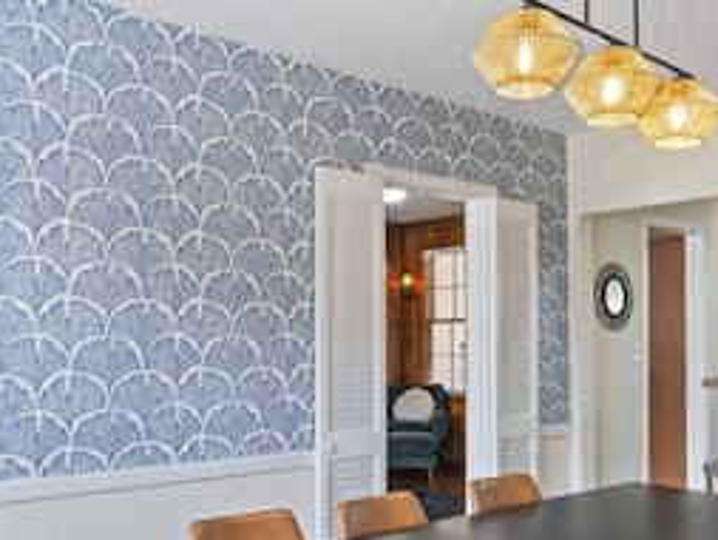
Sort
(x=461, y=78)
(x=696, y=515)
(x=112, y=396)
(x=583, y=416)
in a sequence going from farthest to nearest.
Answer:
(x=583, y=416), (x=461, y=78), (x=112, y=396), (x=696, y=515)

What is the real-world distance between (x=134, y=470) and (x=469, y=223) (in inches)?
91.5

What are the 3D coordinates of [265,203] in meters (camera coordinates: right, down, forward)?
(-0.41, -0.27, 3.55)

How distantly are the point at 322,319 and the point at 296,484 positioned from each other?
74cm

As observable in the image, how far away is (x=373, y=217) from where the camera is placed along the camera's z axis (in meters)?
3.94

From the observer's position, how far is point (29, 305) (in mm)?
2837

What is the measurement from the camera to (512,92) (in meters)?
2.07

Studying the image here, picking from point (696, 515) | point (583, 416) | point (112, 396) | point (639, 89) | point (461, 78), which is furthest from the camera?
point (583, 416)

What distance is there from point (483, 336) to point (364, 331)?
34.1 inches

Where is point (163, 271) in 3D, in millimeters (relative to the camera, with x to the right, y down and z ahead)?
(-768, 17, 3190)

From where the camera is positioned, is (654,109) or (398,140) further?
(398,140)

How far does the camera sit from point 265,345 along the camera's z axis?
349 centimetres

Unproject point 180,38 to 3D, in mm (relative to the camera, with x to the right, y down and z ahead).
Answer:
(-714, -897, 3341)

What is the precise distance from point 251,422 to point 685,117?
2036 millimetres

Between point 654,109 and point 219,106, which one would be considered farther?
point 219,106

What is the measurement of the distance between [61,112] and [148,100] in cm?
36

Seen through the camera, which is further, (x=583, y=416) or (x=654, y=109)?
(x=583, y=416)

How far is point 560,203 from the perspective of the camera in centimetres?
497

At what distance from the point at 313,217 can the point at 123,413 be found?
123 centimetres

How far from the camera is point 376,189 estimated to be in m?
3.96

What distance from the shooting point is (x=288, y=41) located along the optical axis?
3.50 meters

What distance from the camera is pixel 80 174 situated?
118 inches

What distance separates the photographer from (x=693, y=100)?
2.30 meters
